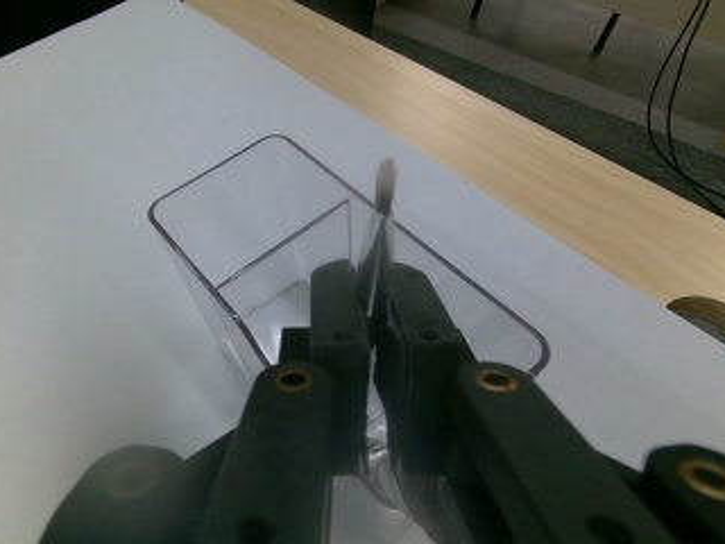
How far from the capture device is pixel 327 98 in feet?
1.189

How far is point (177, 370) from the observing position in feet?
0.787

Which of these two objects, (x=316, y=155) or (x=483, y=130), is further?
(x=483, y=130)

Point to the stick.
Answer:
[384, 187]

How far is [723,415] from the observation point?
229 millimetres

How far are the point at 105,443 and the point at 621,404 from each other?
9.34 inches

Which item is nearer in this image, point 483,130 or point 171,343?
point 171,343

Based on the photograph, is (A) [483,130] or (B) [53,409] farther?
(A) [483,130]

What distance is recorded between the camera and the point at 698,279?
0.298 meters

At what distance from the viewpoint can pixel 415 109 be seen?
390 millimetres

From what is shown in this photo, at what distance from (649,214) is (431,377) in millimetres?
305

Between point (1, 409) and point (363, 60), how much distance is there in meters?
0.370

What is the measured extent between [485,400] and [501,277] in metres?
0.212

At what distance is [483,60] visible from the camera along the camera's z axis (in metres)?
1.555

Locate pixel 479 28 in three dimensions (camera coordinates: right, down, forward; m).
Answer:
(0.382, -0.807, 1.658)

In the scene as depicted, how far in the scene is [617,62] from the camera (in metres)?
1.524

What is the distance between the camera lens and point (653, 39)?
5.195 ft

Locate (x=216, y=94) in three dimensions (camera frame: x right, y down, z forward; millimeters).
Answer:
(-112, -136, 368)
